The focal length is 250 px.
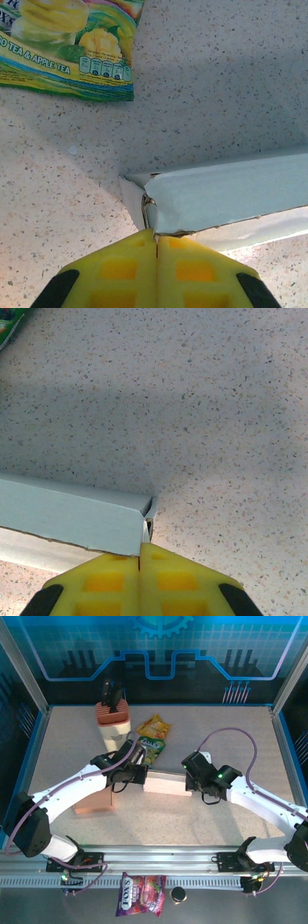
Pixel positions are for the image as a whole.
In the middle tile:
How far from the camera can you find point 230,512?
0.23m

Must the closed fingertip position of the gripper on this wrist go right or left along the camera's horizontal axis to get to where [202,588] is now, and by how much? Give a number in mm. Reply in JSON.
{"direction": "right", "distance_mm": 17}

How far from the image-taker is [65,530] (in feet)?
0.30

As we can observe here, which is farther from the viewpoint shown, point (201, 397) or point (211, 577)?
point (201, 397)

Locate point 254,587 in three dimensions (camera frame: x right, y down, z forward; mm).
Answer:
(86, 107, 218)

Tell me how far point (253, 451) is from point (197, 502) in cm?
6.8

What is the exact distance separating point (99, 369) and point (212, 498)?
16.5cm

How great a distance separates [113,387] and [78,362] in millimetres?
45

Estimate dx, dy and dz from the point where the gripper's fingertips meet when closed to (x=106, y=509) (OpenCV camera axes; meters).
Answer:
(-0.013, -0.017, 0.002)

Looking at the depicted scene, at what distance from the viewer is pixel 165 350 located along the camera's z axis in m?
0.25

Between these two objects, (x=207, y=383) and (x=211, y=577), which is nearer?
(x=211, y=577)

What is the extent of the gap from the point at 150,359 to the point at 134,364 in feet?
0.05

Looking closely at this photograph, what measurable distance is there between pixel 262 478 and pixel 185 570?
0.18 metres

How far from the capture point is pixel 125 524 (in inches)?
3.56

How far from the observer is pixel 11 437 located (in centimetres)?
24.0

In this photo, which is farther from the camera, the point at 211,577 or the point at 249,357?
the point at 249,357

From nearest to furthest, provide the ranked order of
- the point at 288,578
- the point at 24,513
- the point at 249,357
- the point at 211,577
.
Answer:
the point at 211,577 → the point at 24,513 → the point at 288,578 → the point at 249,357

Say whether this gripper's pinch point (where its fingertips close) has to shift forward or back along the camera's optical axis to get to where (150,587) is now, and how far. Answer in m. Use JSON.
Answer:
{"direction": "back", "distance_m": 0.031}

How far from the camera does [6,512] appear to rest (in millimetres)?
96

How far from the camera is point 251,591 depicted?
0.22 m

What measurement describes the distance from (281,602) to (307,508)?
3.27 inches

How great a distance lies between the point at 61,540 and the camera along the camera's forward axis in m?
0.09

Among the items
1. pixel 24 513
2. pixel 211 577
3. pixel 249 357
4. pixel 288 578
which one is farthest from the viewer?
pixel 249 357

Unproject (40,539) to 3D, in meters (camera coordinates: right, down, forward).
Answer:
(-0.045, 0.030, 0.095)

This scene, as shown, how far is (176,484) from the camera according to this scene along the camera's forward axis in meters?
0.23

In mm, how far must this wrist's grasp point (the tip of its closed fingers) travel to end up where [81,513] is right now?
28

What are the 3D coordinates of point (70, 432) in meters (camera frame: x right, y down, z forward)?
(-0.081, -0.028, 0.239)
